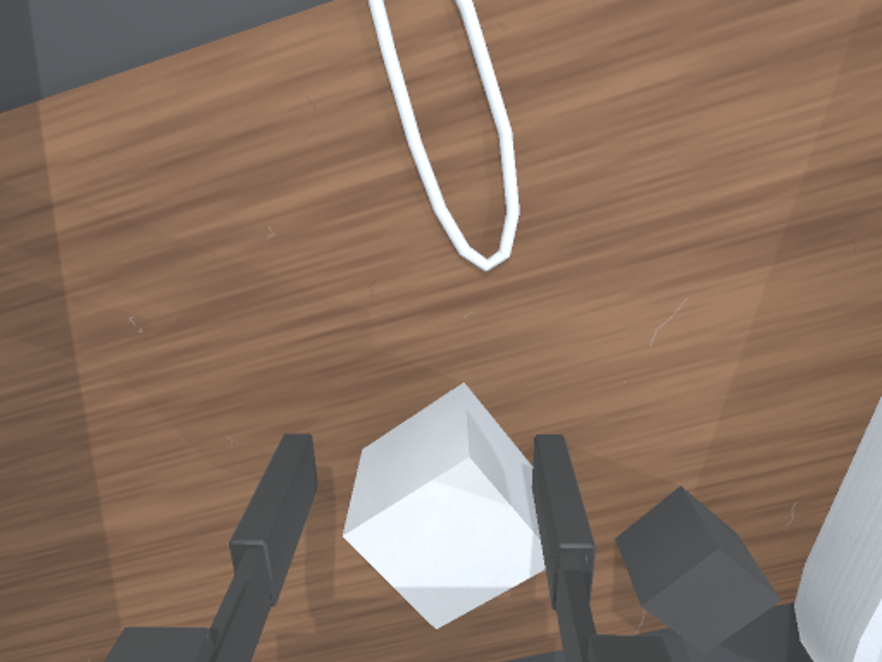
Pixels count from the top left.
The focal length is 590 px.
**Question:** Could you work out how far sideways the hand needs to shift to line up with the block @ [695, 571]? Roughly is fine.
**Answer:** The TCP must translate sideways to align with the block @ [695, 571], by 7 centimeters to the right.

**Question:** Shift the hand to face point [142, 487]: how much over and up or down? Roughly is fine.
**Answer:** Centering the claw on point [142, 487] means moving it 9 centimeters to the left and 3 centimeters down.

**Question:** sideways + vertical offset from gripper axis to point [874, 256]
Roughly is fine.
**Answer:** The sideways and vertical offset from the gripper's axis to point [874, 256] is 12 centimeters to the right and 4 centimeters up.

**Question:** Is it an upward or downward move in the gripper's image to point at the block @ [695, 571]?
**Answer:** To be aimed dead at the block @ [695, 571], I should move in my camera view down.

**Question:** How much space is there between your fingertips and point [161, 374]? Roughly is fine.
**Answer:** The distance from the fingertips to point [161, 374] is 8 centimeters.

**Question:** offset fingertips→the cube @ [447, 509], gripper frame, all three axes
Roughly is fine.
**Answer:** Reaching the cube @ [447, 509] means the fingers travel 1 centimeter to the right, 1 centimeter down and 1 centimeter back.

